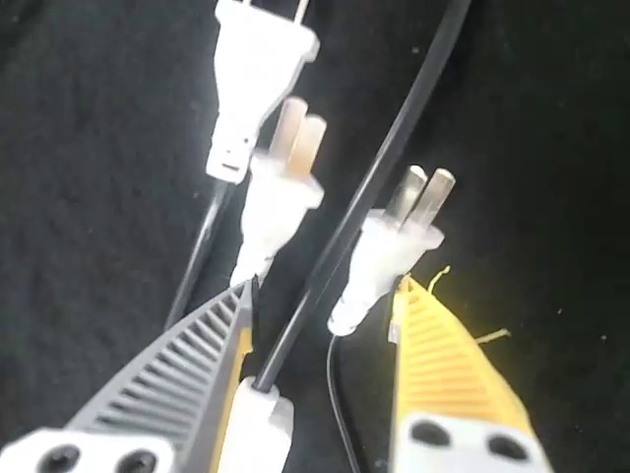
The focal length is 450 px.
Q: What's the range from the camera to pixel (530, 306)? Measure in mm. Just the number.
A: 131
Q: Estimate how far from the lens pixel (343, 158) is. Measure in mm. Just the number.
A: 124
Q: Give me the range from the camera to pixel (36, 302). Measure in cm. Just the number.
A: 14.4
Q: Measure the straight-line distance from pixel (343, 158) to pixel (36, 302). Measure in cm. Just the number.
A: 10.7
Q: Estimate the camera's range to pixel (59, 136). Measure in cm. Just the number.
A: 12.9
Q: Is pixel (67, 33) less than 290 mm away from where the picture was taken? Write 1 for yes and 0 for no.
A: 1
